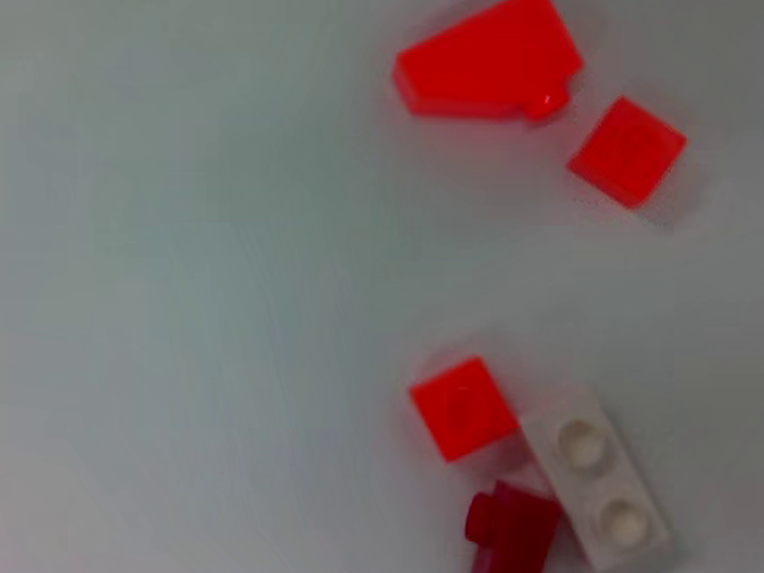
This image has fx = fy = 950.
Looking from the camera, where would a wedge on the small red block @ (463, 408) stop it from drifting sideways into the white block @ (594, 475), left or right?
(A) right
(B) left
(A) right
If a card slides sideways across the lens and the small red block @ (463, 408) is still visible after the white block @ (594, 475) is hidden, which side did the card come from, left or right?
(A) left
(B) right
(B) right
